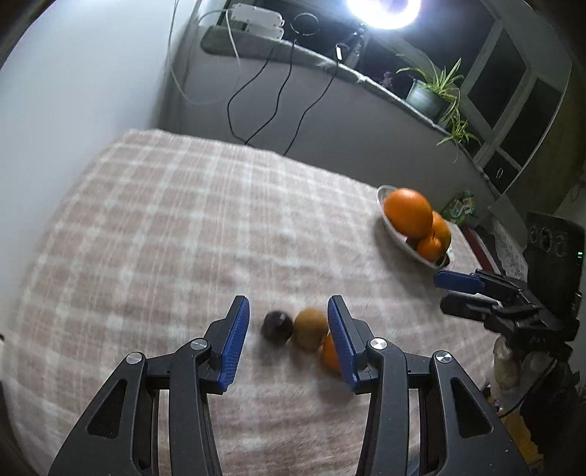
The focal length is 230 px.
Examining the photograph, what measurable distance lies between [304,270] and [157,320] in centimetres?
13.9

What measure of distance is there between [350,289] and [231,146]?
0.264m

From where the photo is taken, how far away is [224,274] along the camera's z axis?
180mm

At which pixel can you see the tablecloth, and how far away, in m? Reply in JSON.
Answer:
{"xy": [176, 234], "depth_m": 0.184}

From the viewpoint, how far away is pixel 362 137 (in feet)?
2.019

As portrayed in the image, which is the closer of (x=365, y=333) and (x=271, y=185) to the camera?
(x=365, y=333)

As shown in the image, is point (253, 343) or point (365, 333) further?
point (253, 343)

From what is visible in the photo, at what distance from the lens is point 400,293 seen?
24.9 cm

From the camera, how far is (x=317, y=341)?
15.4 cm

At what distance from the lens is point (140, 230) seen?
0.171 meters

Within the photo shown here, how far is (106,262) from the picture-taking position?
13.8 centimetres

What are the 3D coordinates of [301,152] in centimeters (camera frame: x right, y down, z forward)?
(3.9, -27.4, 64.2)

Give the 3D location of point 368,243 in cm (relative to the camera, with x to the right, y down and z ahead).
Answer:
(10.5, 0.1, 28.8)

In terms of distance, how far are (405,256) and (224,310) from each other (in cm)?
26.9

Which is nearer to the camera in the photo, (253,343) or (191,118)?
(253,343)

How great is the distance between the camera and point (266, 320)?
15.4 cm

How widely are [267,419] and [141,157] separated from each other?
0.308 m

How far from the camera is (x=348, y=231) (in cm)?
28.7
